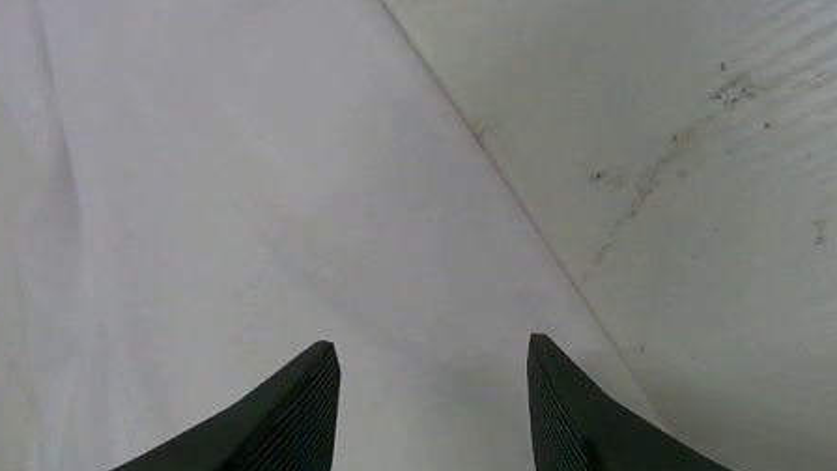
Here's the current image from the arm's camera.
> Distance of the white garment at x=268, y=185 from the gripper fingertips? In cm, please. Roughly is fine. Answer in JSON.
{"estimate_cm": 11}
